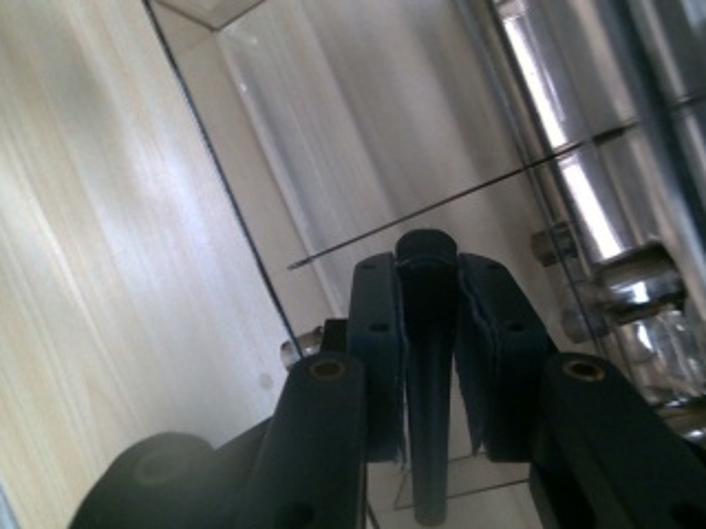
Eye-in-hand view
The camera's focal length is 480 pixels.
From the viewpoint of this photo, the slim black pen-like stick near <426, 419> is 10.6 centimeters away.
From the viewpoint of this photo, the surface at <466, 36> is 15.2 centimeters away.
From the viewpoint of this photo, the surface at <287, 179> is 17.6 centimeters away.
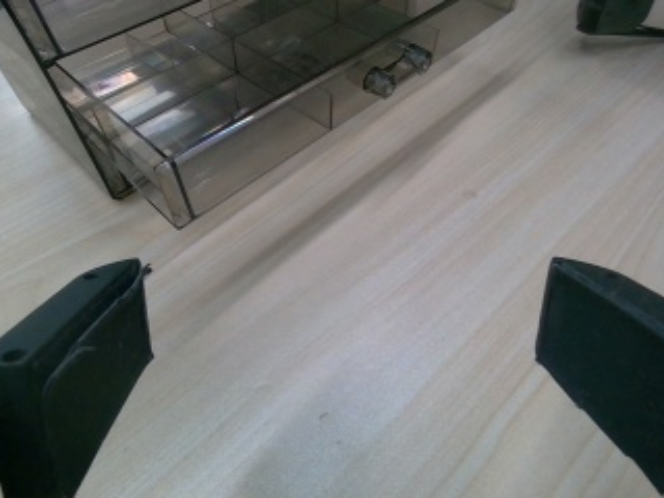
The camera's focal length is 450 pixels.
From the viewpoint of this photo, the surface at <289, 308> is 17.6 centimeters away.
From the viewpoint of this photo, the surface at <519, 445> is 14.2 centimeters away.
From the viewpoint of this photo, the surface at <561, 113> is 25.1 centimeters away.
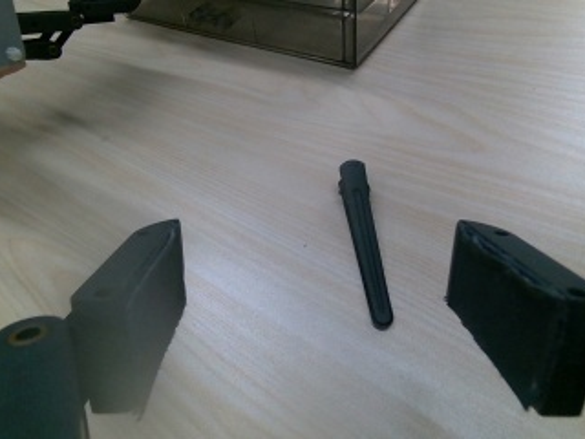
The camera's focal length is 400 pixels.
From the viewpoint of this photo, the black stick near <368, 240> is 17.3 centimeters away.
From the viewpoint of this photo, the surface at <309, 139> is 22.3 centimeters away.
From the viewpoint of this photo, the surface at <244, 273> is 17.6 centimeters away.
